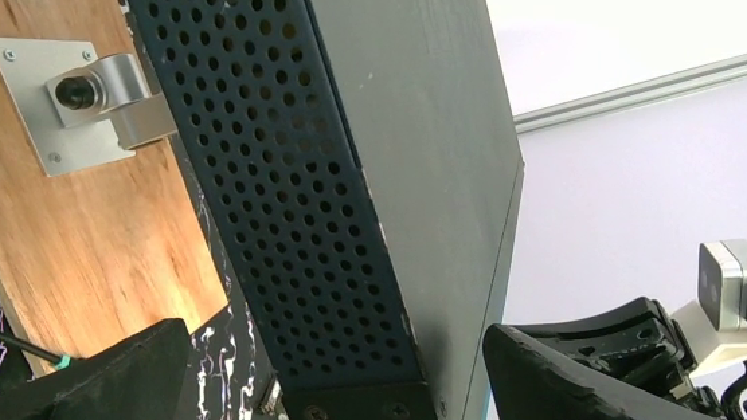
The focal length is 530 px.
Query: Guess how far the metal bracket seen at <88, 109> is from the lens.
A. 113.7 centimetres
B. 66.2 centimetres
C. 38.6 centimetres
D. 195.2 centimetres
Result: C. 38.6 centimetres
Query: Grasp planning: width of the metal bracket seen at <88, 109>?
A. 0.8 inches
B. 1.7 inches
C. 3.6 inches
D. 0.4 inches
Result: C. 3.6 inches
